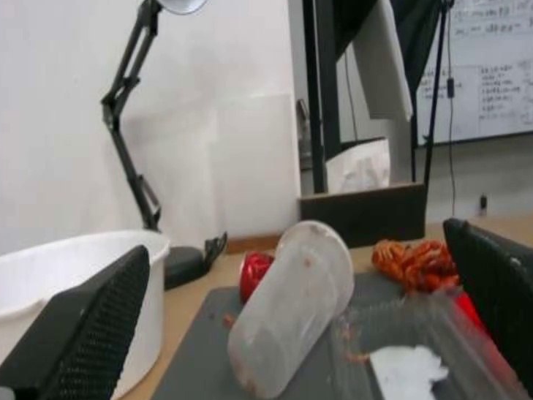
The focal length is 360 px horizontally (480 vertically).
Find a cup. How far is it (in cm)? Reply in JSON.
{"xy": [295, 308], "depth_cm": 30.2}
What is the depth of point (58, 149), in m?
0.774
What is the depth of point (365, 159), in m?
0.673
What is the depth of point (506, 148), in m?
2.506
